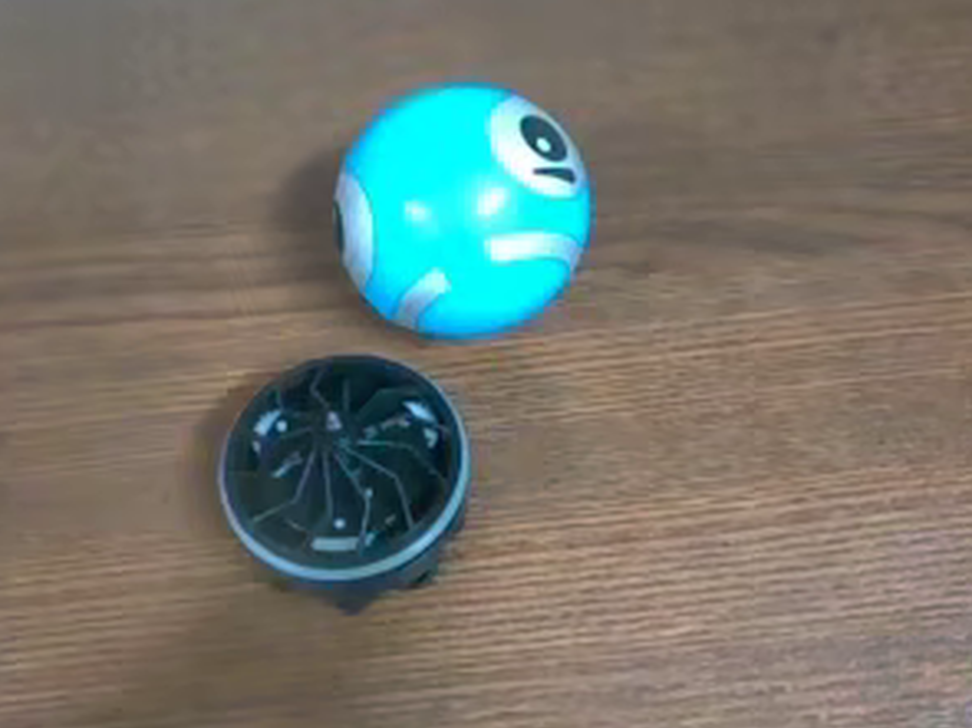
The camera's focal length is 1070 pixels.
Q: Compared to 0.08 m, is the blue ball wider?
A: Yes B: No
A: B
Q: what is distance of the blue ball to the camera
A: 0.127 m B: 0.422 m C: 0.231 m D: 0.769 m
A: C
